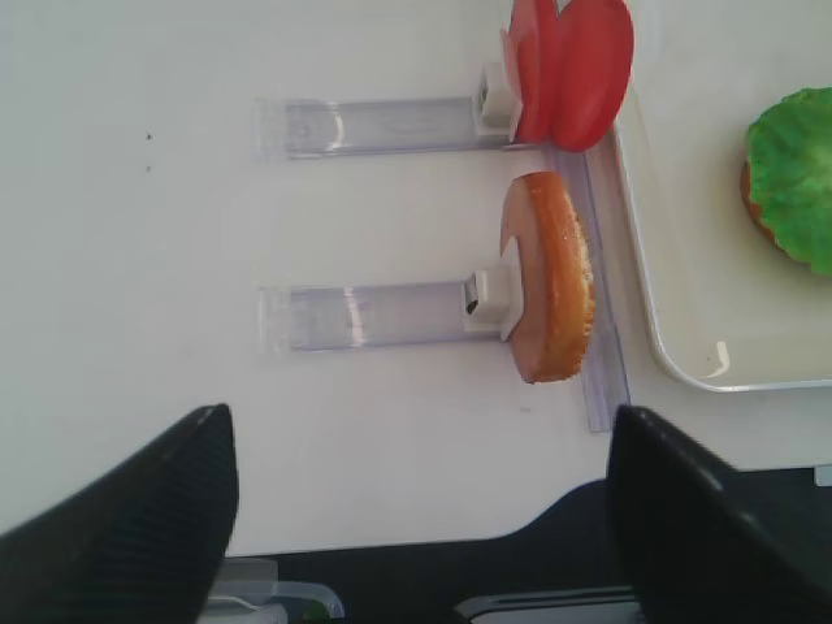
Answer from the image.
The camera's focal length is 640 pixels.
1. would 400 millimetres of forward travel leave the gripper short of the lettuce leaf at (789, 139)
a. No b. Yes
a
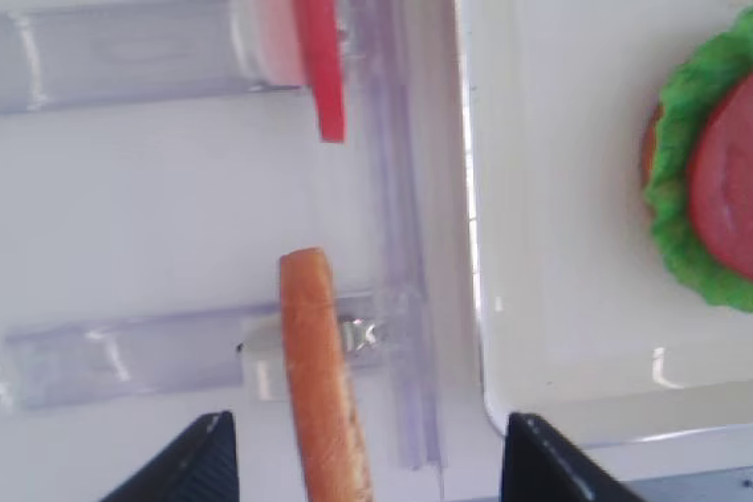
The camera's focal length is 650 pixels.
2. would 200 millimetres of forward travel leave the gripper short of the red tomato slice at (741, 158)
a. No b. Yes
a
